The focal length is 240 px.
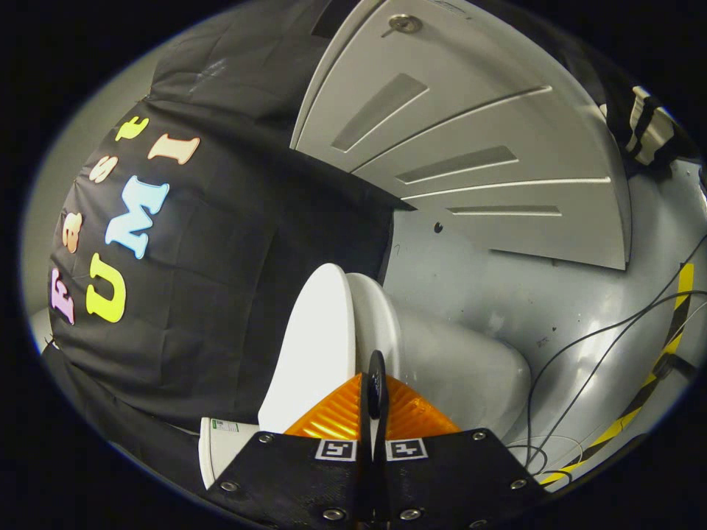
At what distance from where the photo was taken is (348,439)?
73mm

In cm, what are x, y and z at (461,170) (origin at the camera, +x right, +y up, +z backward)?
(11.6, 12.2, -22.9)

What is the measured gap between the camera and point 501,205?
0.266 meters

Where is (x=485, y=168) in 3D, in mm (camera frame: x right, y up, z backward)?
(130, 113, -199)

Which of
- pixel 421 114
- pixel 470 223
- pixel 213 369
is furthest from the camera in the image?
pixel 213 369

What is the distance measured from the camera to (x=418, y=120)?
0.168 metres

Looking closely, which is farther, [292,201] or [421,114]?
[292,201]

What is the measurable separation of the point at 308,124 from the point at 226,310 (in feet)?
2.744

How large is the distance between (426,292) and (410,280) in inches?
4.24

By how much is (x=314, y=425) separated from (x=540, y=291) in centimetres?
52.5

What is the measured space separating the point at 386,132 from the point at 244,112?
0.978 meters

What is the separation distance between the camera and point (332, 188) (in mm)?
1034

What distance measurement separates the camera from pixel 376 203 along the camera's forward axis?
44.21 inches

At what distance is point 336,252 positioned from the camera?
1.029 m

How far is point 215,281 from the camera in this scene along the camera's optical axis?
2.708ft

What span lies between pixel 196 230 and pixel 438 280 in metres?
0.911

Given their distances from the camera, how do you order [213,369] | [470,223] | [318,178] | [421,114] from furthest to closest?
[318,178] → [213,369] → [470,223] → [421,114]

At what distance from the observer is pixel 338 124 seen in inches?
8.77

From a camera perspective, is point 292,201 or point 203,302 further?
point 292,201

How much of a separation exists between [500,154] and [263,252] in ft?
2.903

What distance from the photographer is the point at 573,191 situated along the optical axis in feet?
0.456

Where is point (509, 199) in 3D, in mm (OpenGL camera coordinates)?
(182, 93, -234)

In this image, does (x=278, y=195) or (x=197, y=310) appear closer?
(x=197, y=310)
